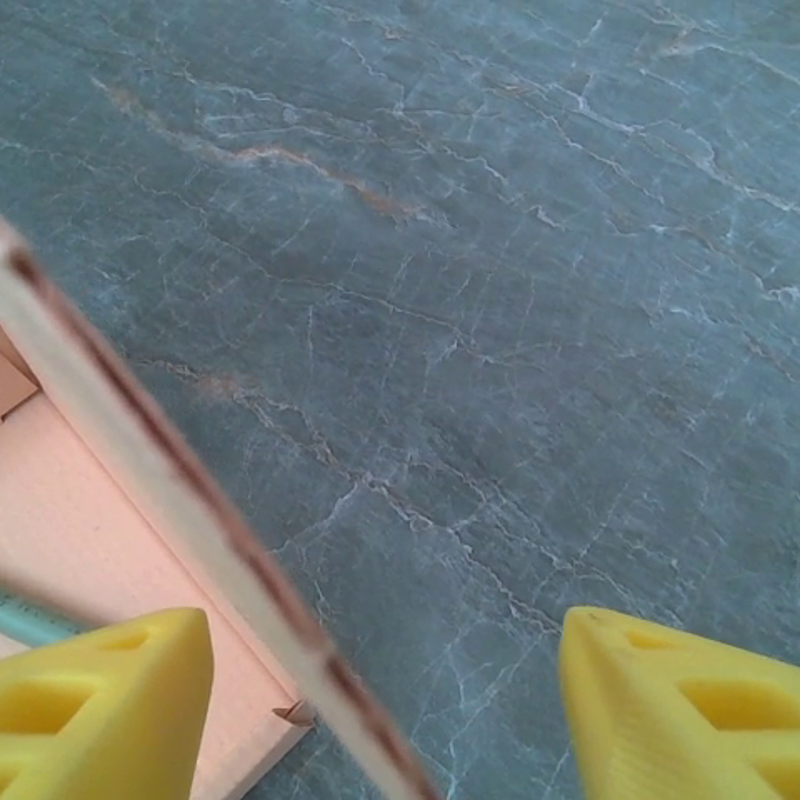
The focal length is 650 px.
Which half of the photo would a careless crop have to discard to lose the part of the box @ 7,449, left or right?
Left.
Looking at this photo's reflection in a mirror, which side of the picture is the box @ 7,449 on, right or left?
Right.
